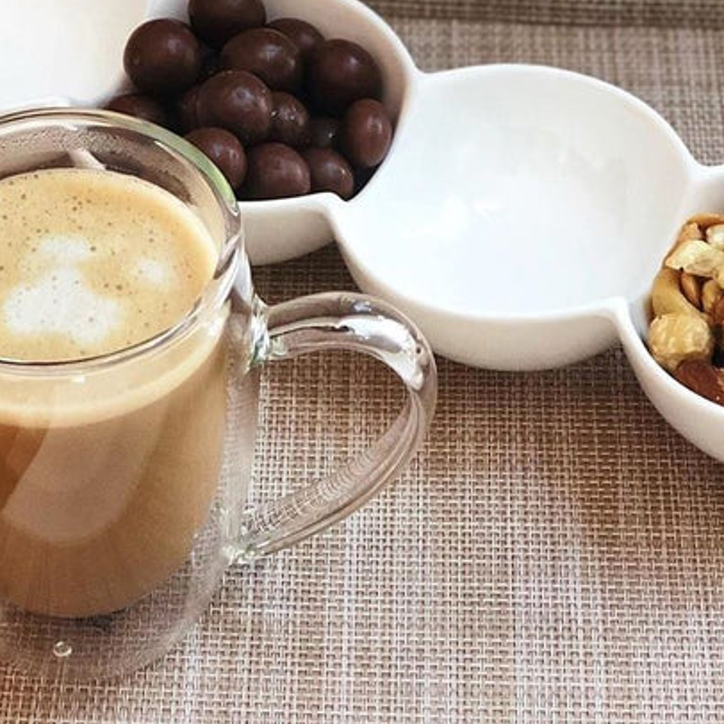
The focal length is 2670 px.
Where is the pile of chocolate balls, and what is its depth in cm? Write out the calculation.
Pixel: (261, 93)
Edge pixels: (132, 36), (382, 154)
Size in pixels = sqrt((382 - 132)^2 + (154 - 36)^2) = 276 px
Actual size: about 6.9 cm
Distance = focal length * actual size / size in pixels = 2670 * 6.9 / 276 = 66.8 cm
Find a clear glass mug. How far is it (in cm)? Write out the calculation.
Pixel: (109, 436)
Edge pixels: (77, 109), (131, 666)
Size in pixels = sqrt((131 - 77)^2 + (666 - 109)^2) = 560 px
Actual size: about 11.7 cm
Distance = focal length * actual size / size in pixels = 2670 * 11.7 / 560 = 55.8 cm
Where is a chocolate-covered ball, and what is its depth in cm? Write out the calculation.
Pixel: (264, 57)
Edge pixels: (227, 43), (302, 72)
Size in pixels = sqrt((302 - 227)^2 + (72 - 43)^2) = 80 px
Actual size: about 2.0 cm
Distance = focal length * actual size / size in pixels = 2670 * 2.0 / 80 = 66.8 cm
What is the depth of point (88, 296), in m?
0.55
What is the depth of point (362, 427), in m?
0.63
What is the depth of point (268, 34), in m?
0.67
